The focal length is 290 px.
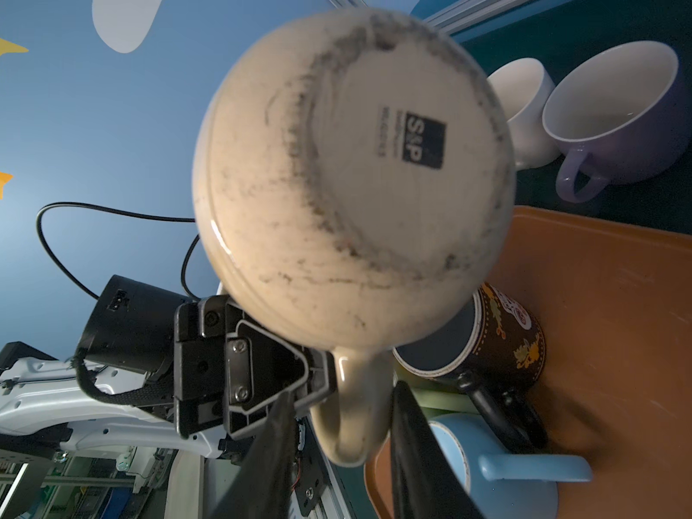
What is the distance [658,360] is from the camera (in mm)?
246

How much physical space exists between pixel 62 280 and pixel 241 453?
0.496m

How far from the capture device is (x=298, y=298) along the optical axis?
0.063m

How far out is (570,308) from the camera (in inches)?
11.77

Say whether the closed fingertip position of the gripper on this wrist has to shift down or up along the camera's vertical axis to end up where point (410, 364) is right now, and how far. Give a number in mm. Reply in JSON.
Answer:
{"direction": "down", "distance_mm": 44}

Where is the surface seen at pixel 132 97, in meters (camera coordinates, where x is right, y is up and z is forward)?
(-0.406, 0.288, 0.509)

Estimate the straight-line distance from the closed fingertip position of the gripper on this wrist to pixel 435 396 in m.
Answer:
0.222

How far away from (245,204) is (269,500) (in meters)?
0.058

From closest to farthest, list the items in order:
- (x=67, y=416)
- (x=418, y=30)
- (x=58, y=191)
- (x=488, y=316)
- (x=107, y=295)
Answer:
(x=418, y=30)
(x=107, y=295)
(x=488, y=316)
(x=67, y=416)
(x=58, y=191)

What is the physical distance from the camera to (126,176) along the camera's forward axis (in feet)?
1.790

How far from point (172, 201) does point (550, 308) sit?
0.664 metres

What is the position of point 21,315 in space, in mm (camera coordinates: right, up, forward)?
(-658, -106, 549)

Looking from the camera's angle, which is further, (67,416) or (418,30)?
(67,416)

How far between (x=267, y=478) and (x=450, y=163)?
75 mm

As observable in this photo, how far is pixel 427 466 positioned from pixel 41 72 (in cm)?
74.3

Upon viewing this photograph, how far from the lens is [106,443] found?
355mm

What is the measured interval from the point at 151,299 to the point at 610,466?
1.183 feet

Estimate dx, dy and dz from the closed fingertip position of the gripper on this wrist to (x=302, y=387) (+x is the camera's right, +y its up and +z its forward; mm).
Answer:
(-12, -3, 23)

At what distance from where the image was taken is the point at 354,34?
58 mm

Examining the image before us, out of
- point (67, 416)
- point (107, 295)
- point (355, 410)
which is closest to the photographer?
point (355, 410)

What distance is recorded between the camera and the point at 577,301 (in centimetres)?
29.6

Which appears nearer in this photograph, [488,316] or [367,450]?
[367,450]

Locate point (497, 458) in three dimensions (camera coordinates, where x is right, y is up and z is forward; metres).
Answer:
(0.109, -0.134, 0.228)

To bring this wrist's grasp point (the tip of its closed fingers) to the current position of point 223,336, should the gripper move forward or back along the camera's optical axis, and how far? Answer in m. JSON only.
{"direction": "forward", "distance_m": 0.059}

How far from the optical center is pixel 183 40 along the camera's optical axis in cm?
51.2

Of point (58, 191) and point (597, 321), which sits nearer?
point (597, 321)

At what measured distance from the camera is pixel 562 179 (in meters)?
0.277
